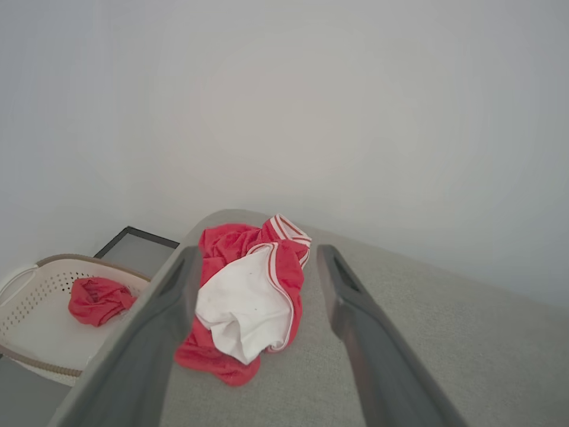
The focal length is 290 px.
- What depth does the camera see the basket located at (x=40, y=333) at?
- 0.560 m.
- In this picture, how far from the camera is the spot at pixel (x=428, y=44)?
- 0.487 m.
- Could you work out the distance between the basket located at (x=40, y=333) and the spot at pixel (x=154, y=341)?
- 0.718 m.
- Say which is nearer to the lens: the spot at pixel (x=152, y=171) or the spot at pixel (x=521, y=362).
- The spot at pixel (x=521, y=362).
- How far away from the viewer does the spot at pixel (x=345, y=328) sit?
- 0.078 m.
- Distance of the spot at pixel (x=345, y=328) relative to the spot at pixel (x=152, y=171)?
- 0.800 m.
- I need to know: is the spot at pixel (x=272, y=292) nearer the camera than the spot at pixel (x=154, y=341) is? Write 1 for yes and 0 for no.
- 0
